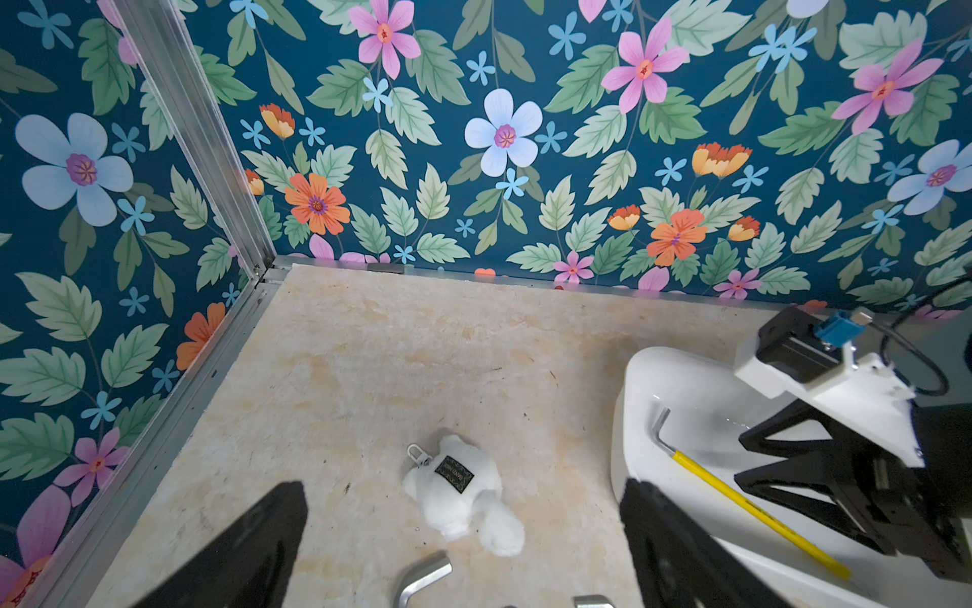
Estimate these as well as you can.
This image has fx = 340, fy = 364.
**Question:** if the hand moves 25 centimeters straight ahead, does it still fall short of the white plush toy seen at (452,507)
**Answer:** no

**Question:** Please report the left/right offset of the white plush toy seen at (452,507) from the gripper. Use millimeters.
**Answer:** left 15 millimeters

